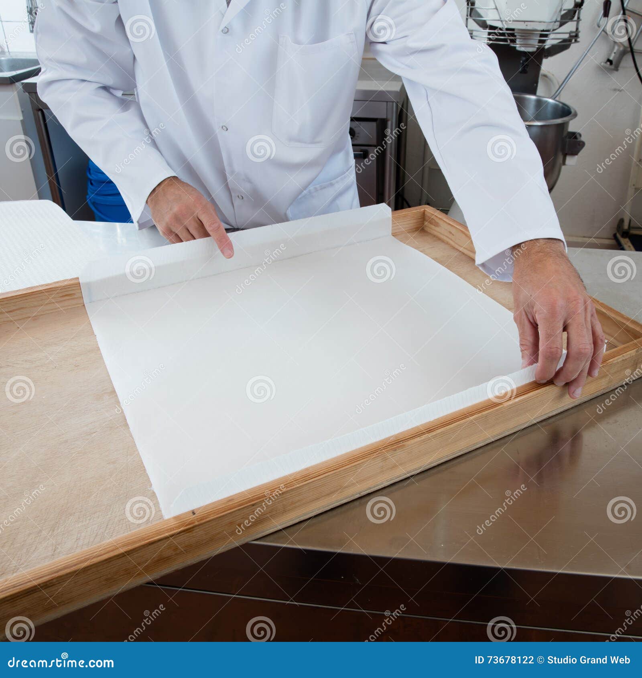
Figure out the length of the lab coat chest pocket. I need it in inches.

About 6.0 in

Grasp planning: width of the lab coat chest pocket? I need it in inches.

About 4.2 in

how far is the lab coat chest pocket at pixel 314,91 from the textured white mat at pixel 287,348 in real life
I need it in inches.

About 15.8 in

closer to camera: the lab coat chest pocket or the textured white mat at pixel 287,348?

The textured white mat

